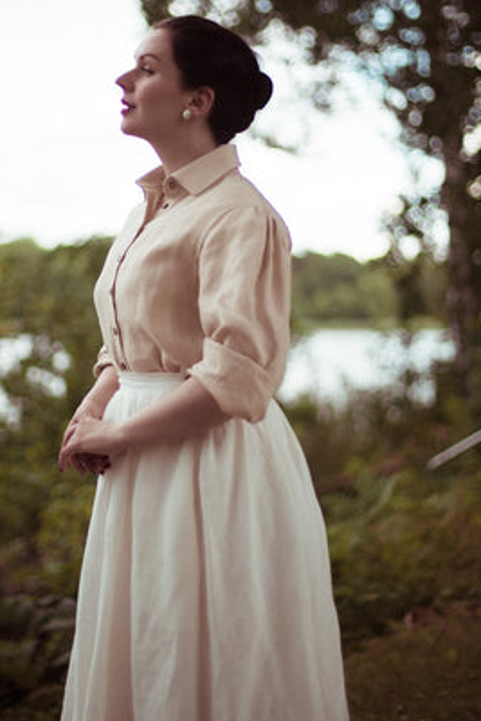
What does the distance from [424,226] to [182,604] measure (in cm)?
728

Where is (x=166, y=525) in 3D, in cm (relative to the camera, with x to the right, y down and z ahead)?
(-16, 35, 178)

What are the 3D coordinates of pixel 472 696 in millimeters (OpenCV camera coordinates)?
(924, 1334, 3446)

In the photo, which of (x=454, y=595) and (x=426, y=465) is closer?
(x=454, y=595)

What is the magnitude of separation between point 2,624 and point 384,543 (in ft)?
7.42

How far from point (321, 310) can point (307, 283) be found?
441mm

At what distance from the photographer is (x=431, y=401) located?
8.96m

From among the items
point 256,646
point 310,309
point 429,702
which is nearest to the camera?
point 256,646

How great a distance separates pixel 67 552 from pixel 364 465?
10.4ft

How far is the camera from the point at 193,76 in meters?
1.80

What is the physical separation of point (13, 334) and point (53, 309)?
422 mm

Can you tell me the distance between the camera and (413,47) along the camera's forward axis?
24.9ft

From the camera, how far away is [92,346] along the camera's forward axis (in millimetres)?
6603

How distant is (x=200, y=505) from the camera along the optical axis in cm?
180

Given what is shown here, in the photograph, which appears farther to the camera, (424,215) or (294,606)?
(424,215)

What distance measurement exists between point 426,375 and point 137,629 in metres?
7.58

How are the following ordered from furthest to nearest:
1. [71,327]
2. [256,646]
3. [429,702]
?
[71,327] → [429,702] → [256,646]

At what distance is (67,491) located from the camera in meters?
5.58

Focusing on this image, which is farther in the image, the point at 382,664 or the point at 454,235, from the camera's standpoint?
the point at 454,235

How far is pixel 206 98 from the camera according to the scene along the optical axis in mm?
1818

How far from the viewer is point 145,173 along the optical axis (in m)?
1.95

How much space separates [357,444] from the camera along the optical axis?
8.35 metres

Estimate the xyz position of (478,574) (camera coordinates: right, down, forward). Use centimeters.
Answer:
(131, 117, 472)
